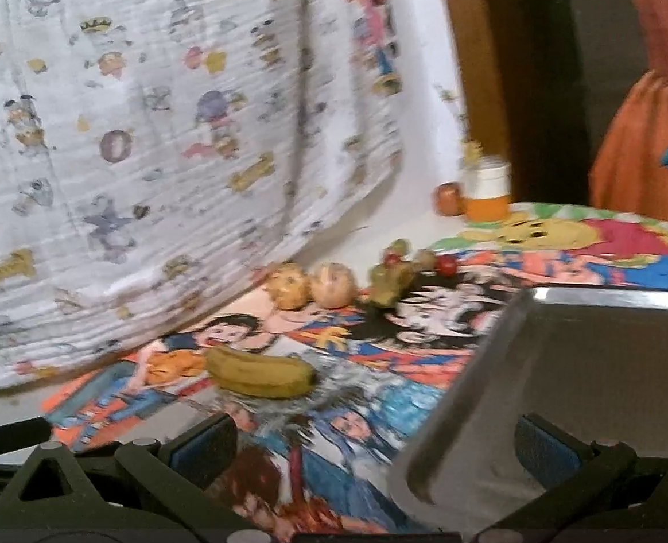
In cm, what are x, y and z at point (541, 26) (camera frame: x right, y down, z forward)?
(41.4, -53.0, 72.0)

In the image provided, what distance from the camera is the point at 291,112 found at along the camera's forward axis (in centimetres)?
52.9

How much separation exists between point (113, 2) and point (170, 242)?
0.945 ft

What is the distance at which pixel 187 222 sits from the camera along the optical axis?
460mm

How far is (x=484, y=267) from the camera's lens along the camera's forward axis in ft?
1.627

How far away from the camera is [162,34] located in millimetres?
400

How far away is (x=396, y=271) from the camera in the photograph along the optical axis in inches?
18.64

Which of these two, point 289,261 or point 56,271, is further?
point 289,261

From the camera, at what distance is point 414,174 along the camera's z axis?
0.750m

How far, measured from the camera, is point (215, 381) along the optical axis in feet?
1.208

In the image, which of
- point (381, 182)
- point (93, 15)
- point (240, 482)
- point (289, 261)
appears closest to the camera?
point (240, 482)

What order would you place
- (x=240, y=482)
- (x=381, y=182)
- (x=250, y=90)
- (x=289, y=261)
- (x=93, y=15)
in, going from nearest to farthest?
(x=240, y=482)
(x=93, y=15)
(x=250, y=90)
(x=289, y=261)
(x=381, y=182)

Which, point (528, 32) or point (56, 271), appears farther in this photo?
point (528, 32)

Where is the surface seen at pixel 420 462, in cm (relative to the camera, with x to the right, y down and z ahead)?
(5.0, 11.2, 23.0)

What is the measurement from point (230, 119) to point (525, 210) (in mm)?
491

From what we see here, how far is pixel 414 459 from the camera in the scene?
0.760ft

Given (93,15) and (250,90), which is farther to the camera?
(250,90)

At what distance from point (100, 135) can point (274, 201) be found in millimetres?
233

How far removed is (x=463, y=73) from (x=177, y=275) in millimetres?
585

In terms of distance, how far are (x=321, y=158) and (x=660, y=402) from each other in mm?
501

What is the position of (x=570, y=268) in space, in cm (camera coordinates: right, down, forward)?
(25.8, -0.7, 42.2)

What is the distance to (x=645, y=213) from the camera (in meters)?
0.712

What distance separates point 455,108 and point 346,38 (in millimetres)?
264
